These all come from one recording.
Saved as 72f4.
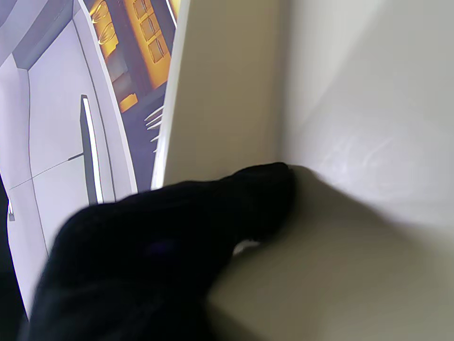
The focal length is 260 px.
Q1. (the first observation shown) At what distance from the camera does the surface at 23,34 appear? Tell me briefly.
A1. The depth of the surface at 23,34 is 28.5 inches.

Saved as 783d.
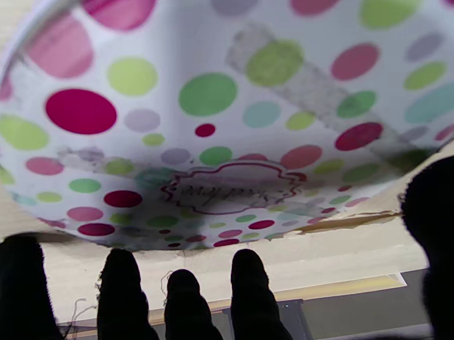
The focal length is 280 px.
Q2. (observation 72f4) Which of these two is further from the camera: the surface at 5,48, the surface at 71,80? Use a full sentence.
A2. Of the pair the surface at 5,48 and the surface at 71,80, the one farther out is the surface at 5,48.

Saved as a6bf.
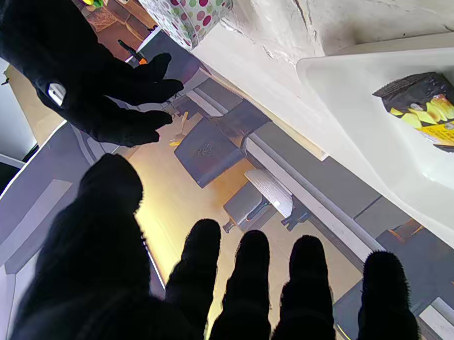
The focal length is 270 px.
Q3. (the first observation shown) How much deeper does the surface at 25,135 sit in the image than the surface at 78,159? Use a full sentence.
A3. Seen from the camera, the surface at 25,135 lies further off than the surface at 78,159 by about 4.4 inches.

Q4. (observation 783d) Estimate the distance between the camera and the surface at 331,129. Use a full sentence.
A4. The range from the camera to the surface at 331,129 is 2.7 inches.

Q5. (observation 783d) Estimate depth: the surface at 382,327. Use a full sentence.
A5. From the lens, the surface at 382,327 is about 17.2 inches away.

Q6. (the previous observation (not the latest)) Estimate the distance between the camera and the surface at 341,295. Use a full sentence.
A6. Relative to the camera, the surface at 341,295 sits at a depth of 18.4 inches.

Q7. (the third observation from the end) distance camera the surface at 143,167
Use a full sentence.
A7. The surface at 143,167 appears at a camera distance of 21.1 inches.

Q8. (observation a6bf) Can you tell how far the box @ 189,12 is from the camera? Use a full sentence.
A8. As far as I can tell, the box @ 189,12 is 13.3 inches from the camera.

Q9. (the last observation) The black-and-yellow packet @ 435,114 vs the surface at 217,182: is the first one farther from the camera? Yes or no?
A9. No

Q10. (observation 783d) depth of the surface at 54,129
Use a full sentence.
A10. Looking through the camera, the surface at 54,129 is about 2.1 inches away.

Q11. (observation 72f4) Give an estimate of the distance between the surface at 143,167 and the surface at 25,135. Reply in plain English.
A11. Straight-line distance, the surface at 143,167 to the surface at 25,135: 17.3 inches.

